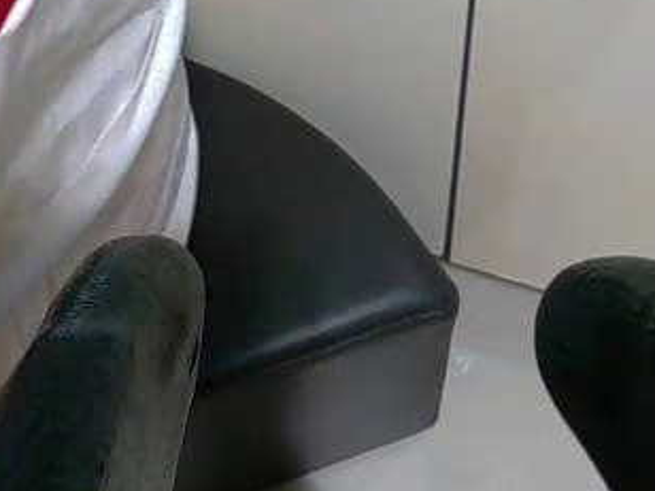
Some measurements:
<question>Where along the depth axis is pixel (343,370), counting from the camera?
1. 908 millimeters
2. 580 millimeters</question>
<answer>2</answer>
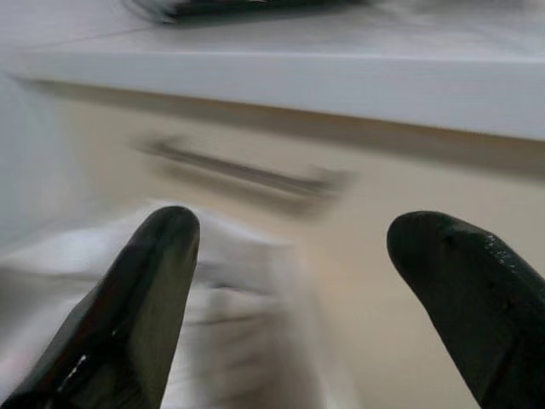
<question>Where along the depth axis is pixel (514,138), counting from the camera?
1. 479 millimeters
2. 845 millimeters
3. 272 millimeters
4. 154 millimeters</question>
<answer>4</answer>
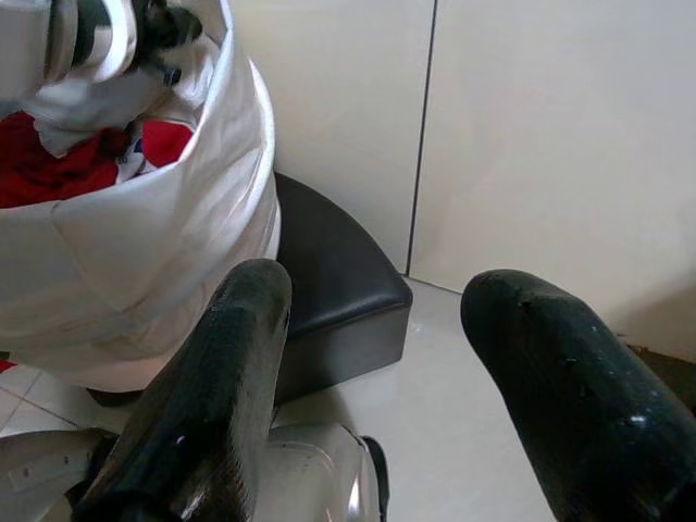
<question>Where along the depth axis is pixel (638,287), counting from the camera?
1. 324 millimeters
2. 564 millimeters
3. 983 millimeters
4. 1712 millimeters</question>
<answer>2</answer>
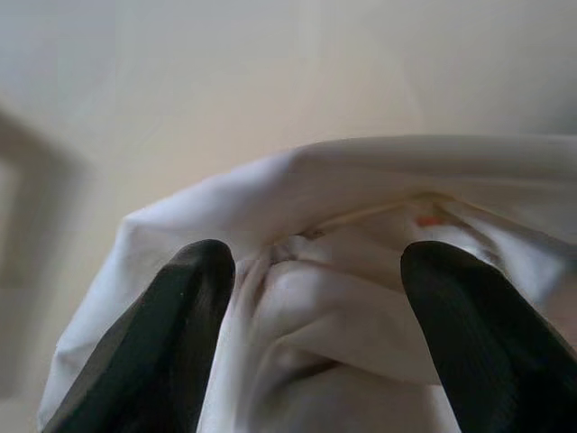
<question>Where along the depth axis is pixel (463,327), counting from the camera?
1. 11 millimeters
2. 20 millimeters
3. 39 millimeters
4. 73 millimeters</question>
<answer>4</answer>
